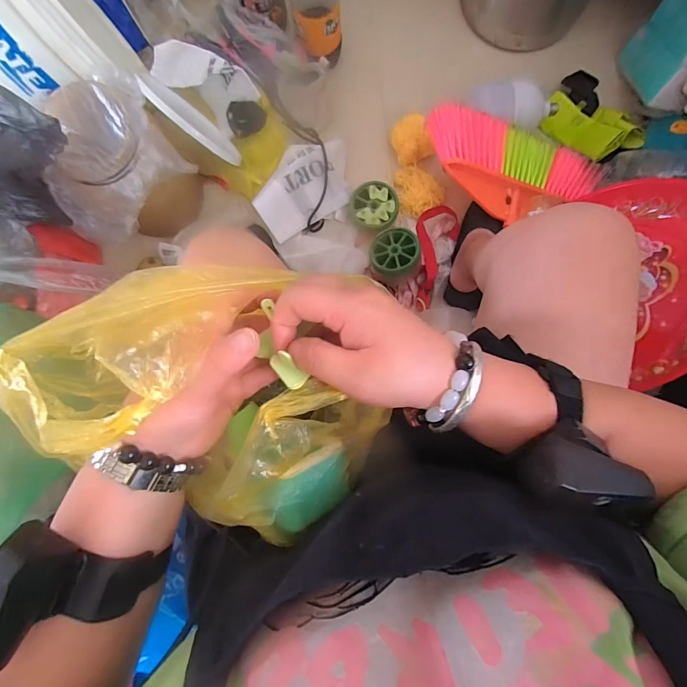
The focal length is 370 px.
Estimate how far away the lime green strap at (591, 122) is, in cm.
81.7
